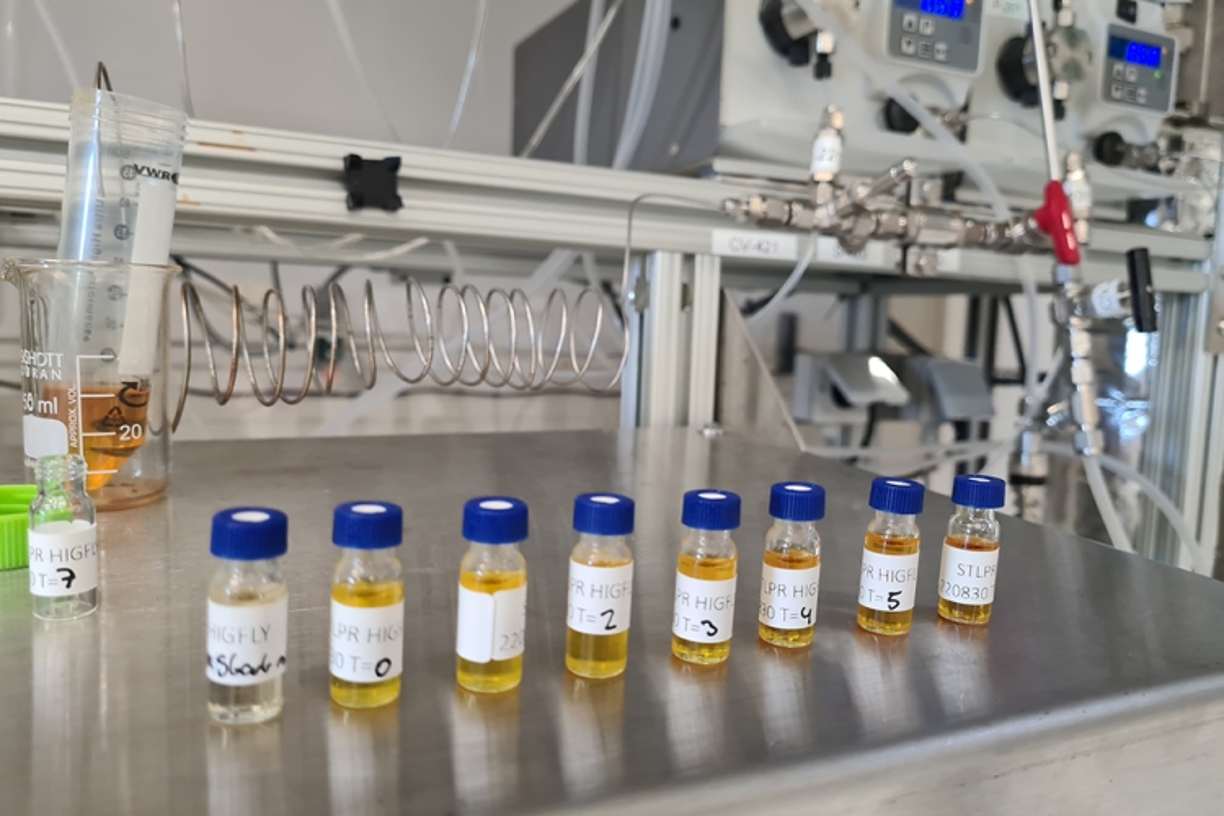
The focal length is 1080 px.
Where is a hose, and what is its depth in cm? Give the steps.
Position in the image: (1156, 500)
Edge pixels: (1048, 443), (1211, 555)
Apparent size = √((1211 − 1048)² + (555 − 443)²) = 198 px
Physical size ≈ 8.1 cm
Distance from the camera = focal length × physical size ÷ apparent size = 1080 × 8.1 ÷ 198 = 44.2 cm
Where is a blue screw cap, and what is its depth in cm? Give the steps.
Position in the image: (250, 534)
Edge pixels: (212, 536), (288, 532)
Apparent size = √((288 − 212)² + (536 − 532)²) = 76 px
Physical size ≈ 1.2 cm
Distance from the camera = focal length × physical size ÷ apparent size = 1080 × 1.2 ÷ 76 = 17.1 cm
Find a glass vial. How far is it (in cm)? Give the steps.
Position in the image: (248, 616)
Edge pixels: (243, 722), (252, 508)
Apparent size = √((252 − 243)² + (722 − 508)²) = 214 px
Physical size ≈ 3.4 cm
Distance from the camera = focal length × physical size ÷ apparent size = 1080 × 3.4 ÷ 214 = 17.2 cm
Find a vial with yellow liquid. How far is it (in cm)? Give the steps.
Position in the image: (366, 604)
Edge pixels: (364, 707), (369, 501)
Apparent size = √((369 − 364)² + (707 − 501)²) = 206 px
Physical size ≈ 3.4 cm
Distance from the camera = focal length × physical size ÷ apparent size = 1080 × 3.4 ÷ 206 = 17.8 cm
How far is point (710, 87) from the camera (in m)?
0.416
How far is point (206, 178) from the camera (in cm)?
34.1
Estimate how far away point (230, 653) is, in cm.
17.2
